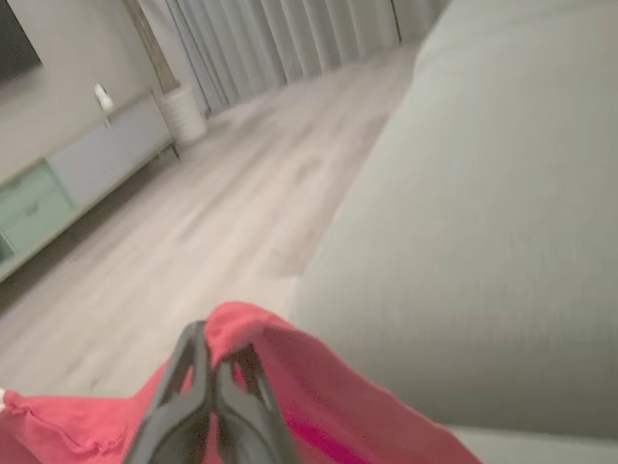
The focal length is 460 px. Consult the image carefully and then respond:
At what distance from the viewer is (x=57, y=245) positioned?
252.7 centimetres

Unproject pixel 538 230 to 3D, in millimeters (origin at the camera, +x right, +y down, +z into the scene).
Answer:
(242, 2, 560)

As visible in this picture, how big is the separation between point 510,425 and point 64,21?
10.870 ft

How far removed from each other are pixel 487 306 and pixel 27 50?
9.374 feet

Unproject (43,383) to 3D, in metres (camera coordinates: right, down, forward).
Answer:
(-0.835, 0.472, 1.286)

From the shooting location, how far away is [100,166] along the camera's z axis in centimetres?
254.8

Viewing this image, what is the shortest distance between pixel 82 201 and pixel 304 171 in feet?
4.098

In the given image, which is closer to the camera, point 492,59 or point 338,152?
point 492,59

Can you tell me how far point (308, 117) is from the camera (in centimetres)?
281.3

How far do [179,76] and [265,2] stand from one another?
837mm

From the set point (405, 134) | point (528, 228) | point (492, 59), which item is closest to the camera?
point (528, 228)

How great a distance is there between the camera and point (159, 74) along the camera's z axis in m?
3.446

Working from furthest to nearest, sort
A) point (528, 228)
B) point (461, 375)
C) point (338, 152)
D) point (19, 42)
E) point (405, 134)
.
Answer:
1. point (19, 42)
2. point (338, 152)
3. point (405, 134)
4. point (528, 228)
5. point (461, 375)

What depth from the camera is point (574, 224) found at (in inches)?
21.64

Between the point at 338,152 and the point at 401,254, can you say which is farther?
the point at 338,152

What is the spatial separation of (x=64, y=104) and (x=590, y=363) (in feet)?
10.006

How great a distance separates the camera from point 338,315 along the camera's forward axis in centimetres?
57.0

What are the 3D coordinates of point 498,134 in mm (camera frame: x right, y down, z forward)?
(279, -143, 793)

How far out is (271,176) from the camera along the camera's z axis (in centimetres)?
217.8

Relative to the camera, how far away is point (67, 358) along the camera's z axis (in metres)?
1.370

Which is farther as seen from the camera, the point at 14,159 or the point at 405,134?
the point at 14,159

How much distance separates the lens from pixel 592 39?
1.031m

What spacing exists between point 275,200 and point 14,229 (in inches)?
50.22
